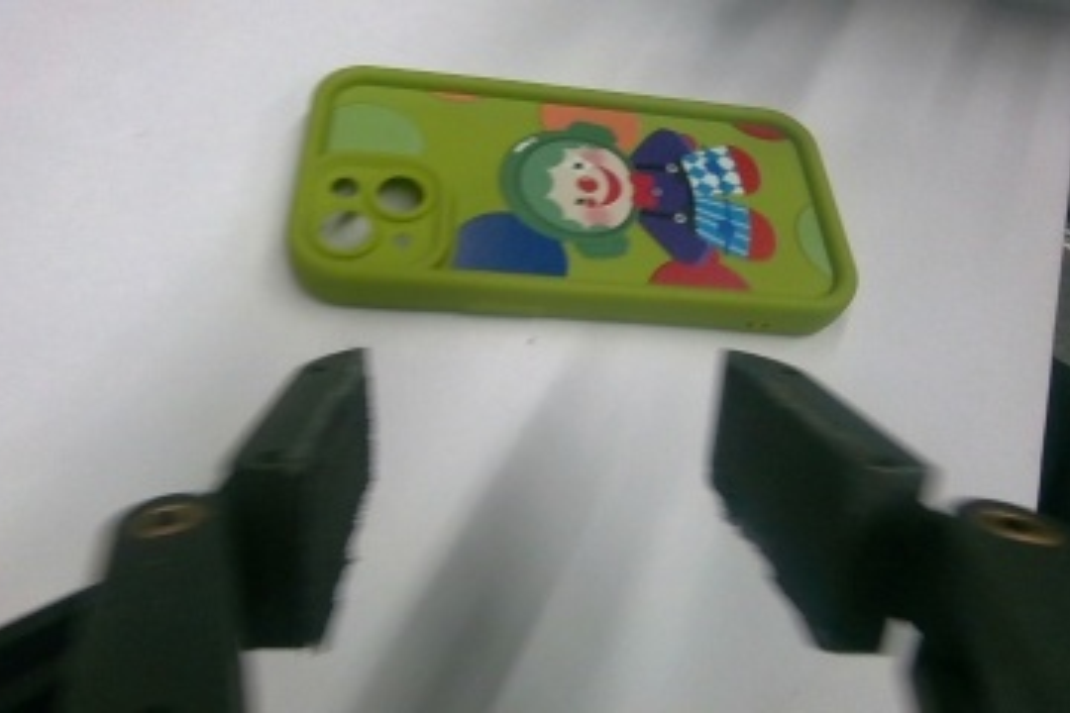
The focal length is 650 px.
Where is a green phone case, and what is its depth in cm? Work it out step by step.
Pixel: (503, 197)
Endpoints: (299, 180), (838, 225)
Size in the image = sqrt((838 - 299)**2 + (225 - 180)**2) = 541 px
Physical size ~ 15.1 cm
Distance from the camera = focal length * physical size / size in the image = 650 * 15.1 / 541 = 18.1 cm
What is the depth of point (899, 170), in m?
0.215
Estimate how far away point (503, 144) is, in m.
0.184
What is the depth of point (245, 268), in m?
0.167
